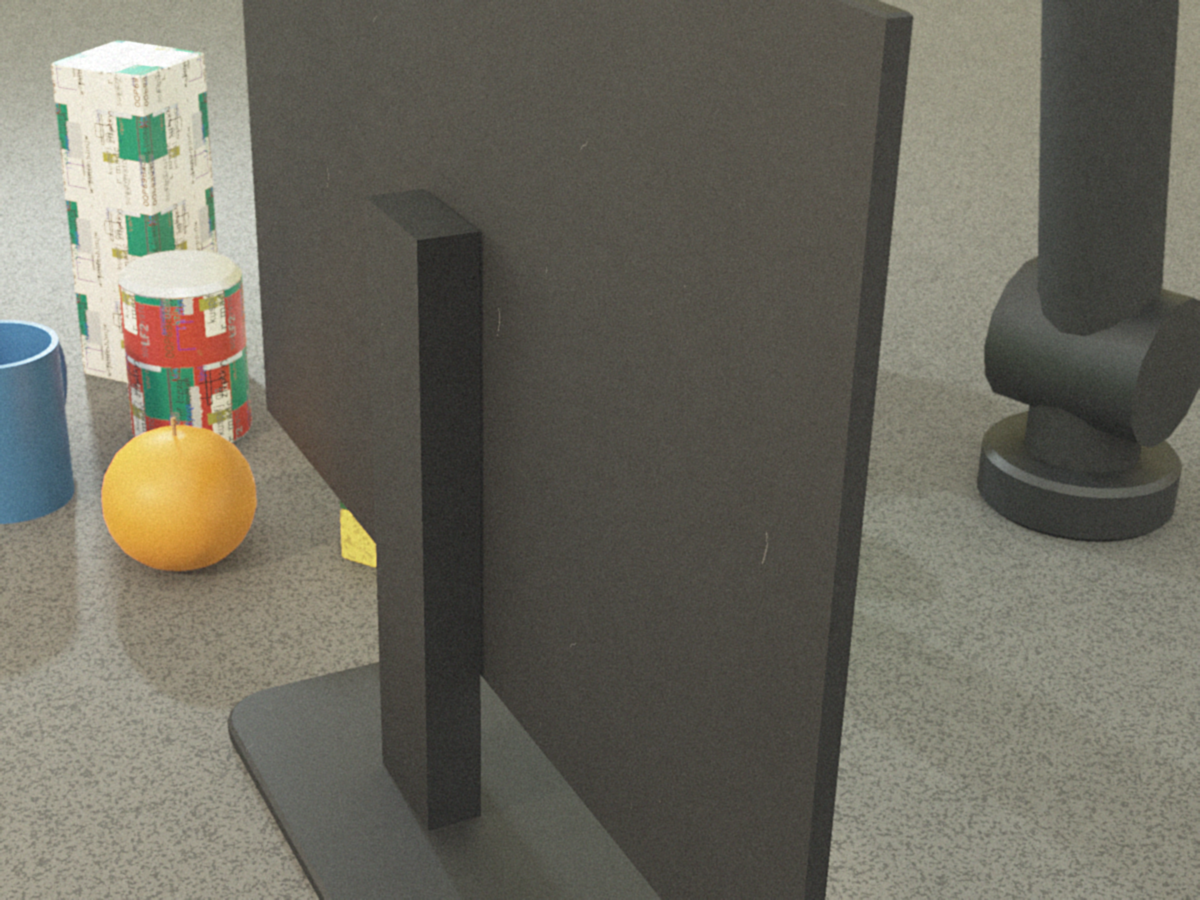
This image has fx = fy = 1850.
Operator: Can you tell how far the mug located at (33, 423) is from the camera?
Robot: About 41.1 in.
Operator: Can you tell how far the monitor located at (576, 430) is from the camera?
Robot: About 25.6 in.
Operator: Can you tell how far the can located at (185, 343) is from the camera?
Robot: About 43.6 in.
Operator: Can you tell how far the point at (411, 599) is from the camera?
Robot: About 30.1 in.
